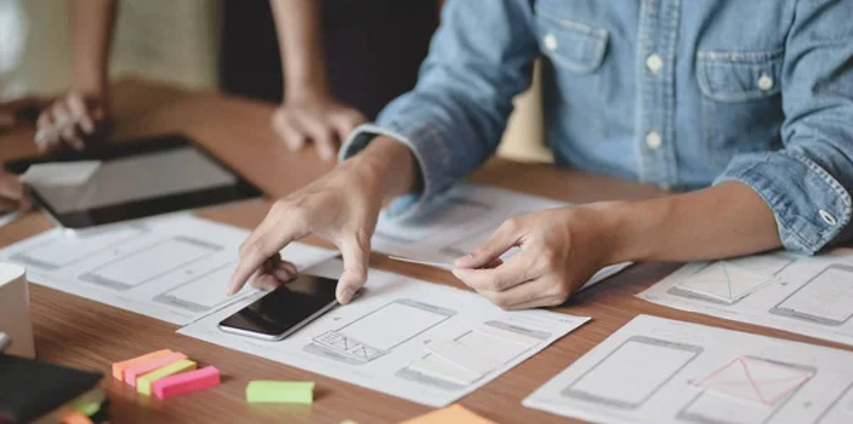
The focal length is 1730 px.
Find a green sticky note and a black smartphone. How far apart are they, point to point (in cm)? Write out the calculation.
Green sticky note: at (280, 391), depth ~ 127.1 cm
Black smartphone: at (283, 309), depth ~ 141.2 cm
Difference in the image plane ~ 5.4 cm
Depth difference = 141.2 - 127.1 = 14.1 cm
Distance = sqrt(difference in the image plane**2 + depth difference**2) = sqrt(5.4**2 + 14.1**2) = 15.1 cm
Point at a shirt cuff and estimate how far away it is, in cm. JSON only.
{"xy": [795, 197], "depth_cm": 149.1}
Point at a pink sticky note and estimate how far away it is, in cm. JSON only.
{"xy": [186, 382], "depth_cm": 128.9}
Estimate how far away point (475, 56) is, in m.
1.767
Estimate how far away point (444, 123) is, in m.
1.709
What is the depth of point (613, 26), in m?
1.685
